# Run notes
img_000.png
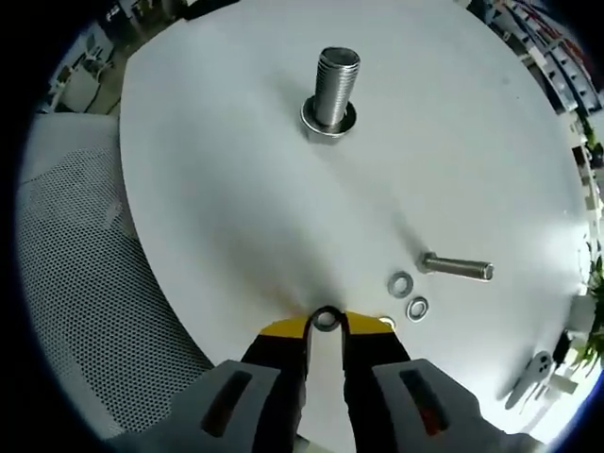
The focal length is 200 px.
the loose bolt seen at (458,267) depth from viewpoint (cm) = 8.6
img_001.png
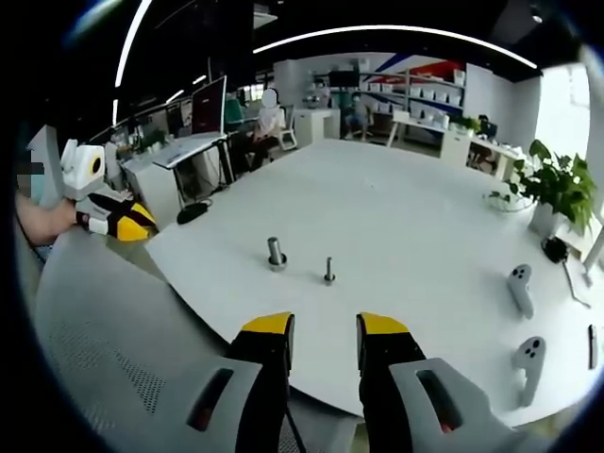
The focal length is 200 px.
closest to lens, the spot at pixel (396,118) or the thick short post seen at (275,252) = thick short post seen at (275,252)
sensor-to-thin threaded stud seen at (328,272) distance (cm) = 32.8
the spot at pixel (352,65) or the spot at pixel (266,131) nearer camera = spot at pixel (266,131)
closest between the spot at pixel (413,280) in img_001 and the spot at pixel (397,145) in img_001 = spot at pixel (413,280) in img_001
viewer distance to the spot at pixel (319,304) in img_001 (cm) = 30.4
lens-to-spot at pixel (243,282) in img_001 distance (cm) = 34.2
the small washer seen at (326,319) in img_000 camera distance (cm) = 11.8
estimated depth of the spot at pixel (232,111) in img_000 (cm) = 12.4
